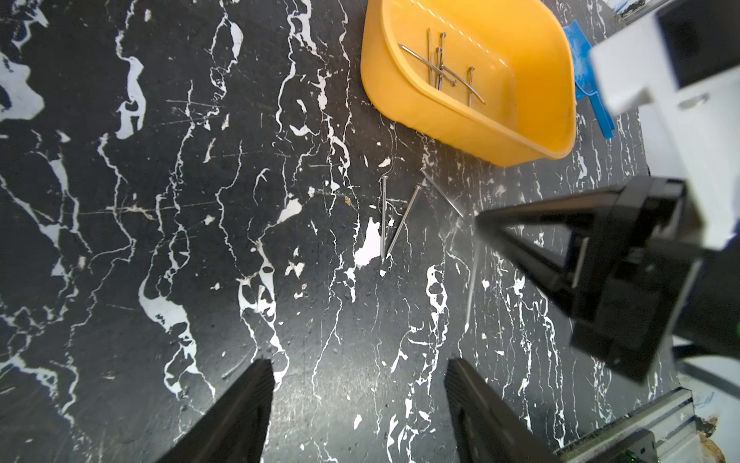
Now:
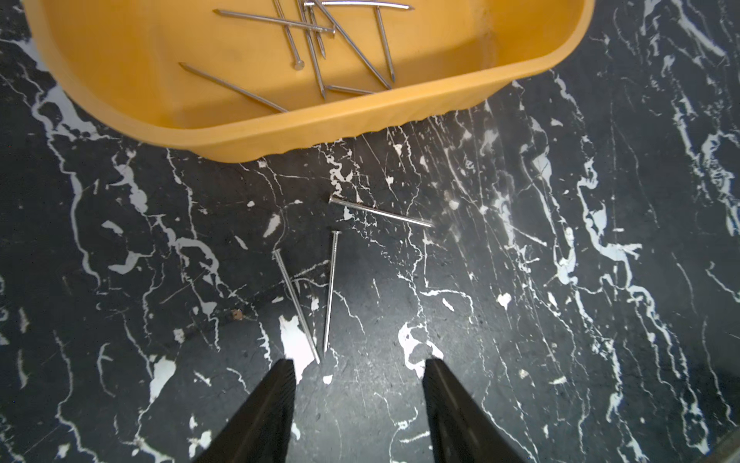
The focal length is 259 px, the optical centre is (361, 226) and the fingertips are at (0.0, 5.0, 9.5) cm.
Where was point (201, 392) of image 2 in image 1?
[309, 235]
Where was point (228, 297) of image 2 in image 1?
[347, 187]
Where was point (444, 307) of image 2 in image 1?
[455, 268]
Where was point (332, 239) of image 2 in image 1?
[414, 191]
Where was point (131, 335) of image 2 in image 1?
[284, 173]
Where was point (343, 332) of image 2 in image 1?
[400, 248]
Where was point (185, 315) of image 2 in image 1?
[320, 182]
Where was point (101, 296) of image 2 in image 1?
[278, 139]
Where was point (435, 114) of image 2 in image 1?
[483, 157]
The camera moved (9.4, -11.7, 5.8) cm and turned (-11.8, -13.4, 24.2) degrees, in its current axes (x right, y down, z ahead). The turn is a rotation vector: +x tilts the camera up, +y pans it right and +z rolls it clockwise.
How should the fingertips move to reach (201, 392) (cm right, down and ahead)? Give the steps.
Match in image 1: (309, 235)
Lens distortion: small
Without the rotation = (309, 235) rotated by (11.8, 13.4, -24.2) degrees = (366, 191)
Shift in y = 191 − 392 = -201 px
Pixels from centre = 191 − 226 = -35 px
Depth = (focal length × move down − pixels from centre × move ahead) ÷ shift = (259 × (-11.7) − (-35) × 5.8) ÷ (-201) = (-3030.3 − (-203)) ÷ (-201) = -2827.3 ÷ (-201) = 14.1 cm
Right of the camera ≈ -8.7 cm
Down from the camera ≈ 8.5 cm
From the fingertips = (right, down, depth) − fingertips = (-8.7, 8.5, 14.1) − (0.0, 5.0, 9.5) = (-8.7, 3.5, 4.6) cm
Is that point where the fingertips would close? no
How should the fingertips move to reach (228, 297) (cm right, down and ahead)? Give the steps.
Match in image 1: (347, 187)
Lens distortion: small
Without the rotation = (347, 187) rotated by (11.8, 13.4, -24.2) degrees = (380, 128)
Shift in y = 128 − 297 = -169 px
Pixels from centre = 128 − 226 = -98 px
Depth = (focal length × move down − pixels from centre × move ahead) ÷ shift = (259 × (-11.7) − (-98) × 5.8) ÷ (-169) = (-3030.3 − (-568.4)) ÷ (-169) = -2461.9 ÷ (-169) = 14.6 cm
Right of the camera ≈ -7.5 cm
Down from the camera ≈ 3.8 cm
From the fingertips = (right, down, depth) − fingertips = (-7.5, 3.8, 14.6) − (0.0, 5.0, 9.5) = (-7.5, -1.2, 5.1) cm
Is that point where the fingertips would close? no
